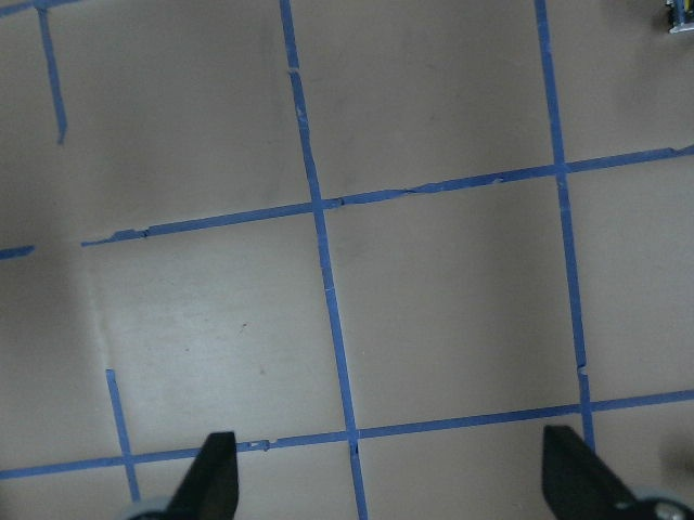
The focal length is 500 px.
What's the depth to pixel (422, 411)? A rough figure will do. Don't use digits.

fifty-two centimetres

depth from camera for pixel (367, 138)
A rough figure will do. Don't use digits.

forty-nine centimetres

How far is pixel (24, 361) from me, looking through this camera? A rough figure will do. Don't use digits.

fifty-four centimetres

How far is pixel (130, 458) from where the picture was taken? A rough figure will do. Don't use digits.

fifty-four centimetres

please estimate depth for pixel (673, 499)
A rough figure will do. Don't use digits.

fifty-one centimetres

What's the depth to pixel (335, 236)? A rough figure will do. Don't use digits.

fifty-one centimetres

Calculate the distance from pixel (24, 361) to pixel (367, 138). A rough figure will do. Don't use digits.

forty-four centimetres

